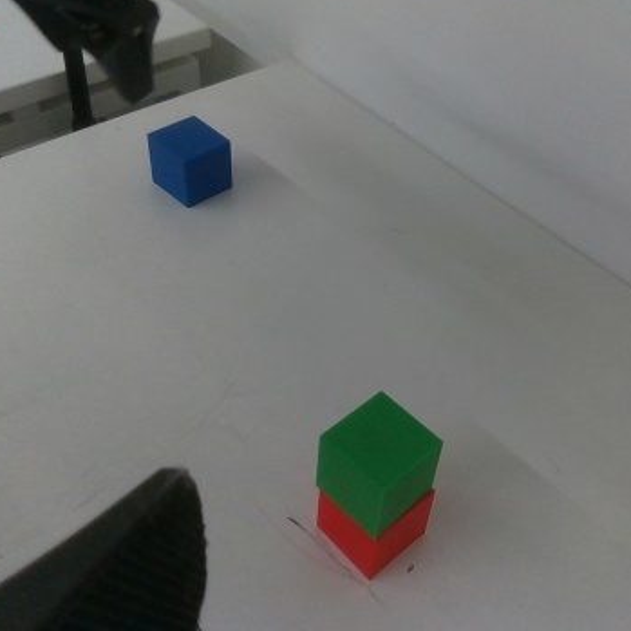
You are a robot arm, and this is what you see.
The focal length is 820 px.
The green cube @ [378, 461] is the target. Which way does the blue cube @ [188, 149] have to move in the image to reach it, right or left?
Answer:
right
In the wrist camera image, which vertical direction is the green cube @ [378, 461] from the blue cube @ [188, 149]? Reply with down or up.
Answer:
down
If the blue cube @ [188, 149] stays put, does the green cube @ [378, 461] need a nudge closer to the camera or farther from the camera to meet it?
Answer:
farther
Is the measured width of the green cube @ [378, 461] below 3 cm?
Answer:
no
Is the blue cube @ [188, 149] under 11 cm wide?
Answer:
yes
